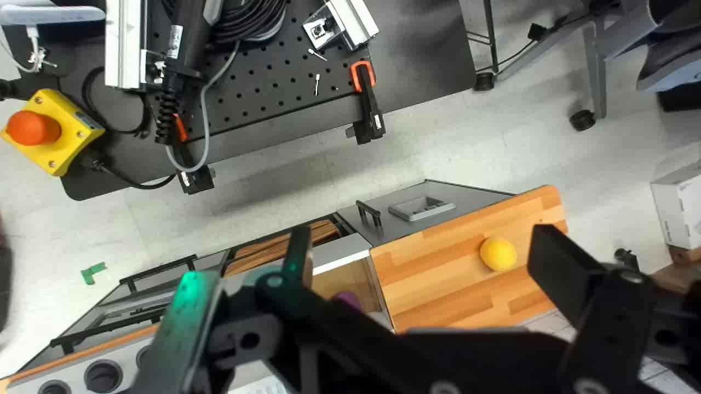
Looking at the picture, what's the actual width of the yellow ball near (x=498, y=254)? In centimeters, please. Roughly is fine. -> Approx. 6 cm
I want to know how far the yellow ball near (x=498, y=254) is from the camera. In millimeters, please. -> Approx. 712 mm
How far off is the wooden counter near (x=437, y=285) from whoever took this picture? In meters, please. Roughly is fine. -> Approx. 0.74 m
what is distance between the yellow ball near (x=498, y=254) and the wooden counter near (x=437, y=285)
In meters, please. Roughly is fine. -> Approx. 0.12 m
